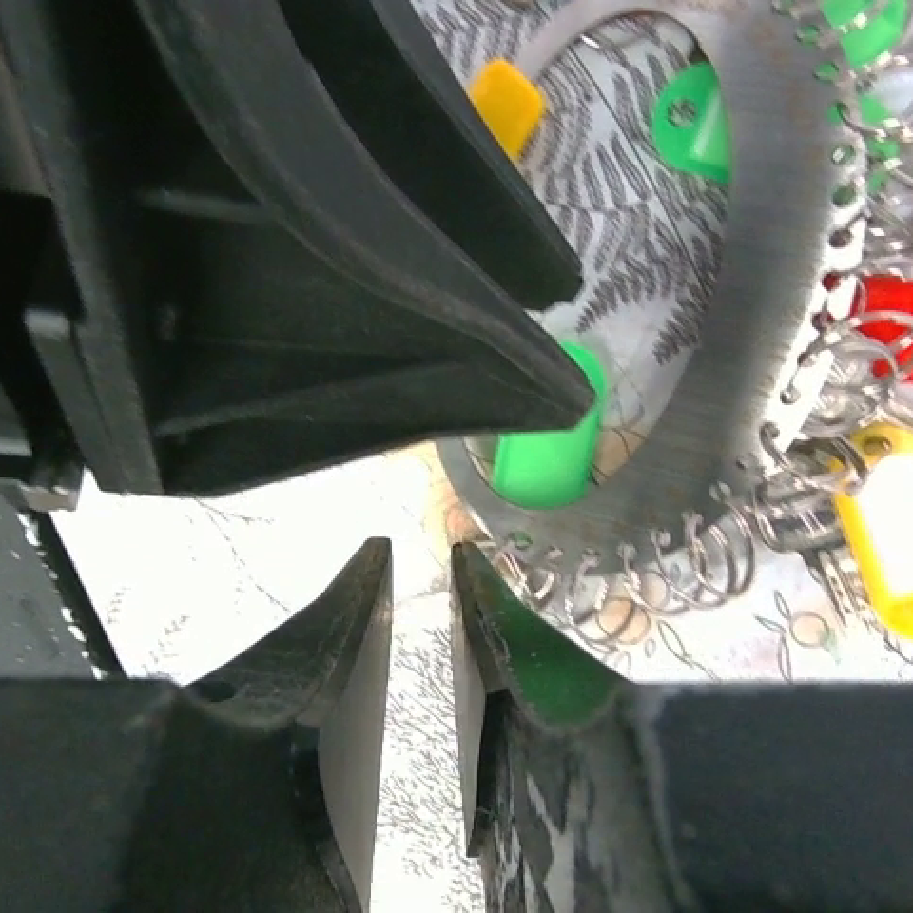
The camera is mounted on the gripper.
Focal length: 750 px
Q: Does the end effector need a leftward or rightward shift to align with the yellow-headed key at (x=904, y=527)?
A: Right
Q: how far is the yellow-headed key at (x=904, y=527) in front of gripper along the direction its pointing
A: Around 9 millimetres
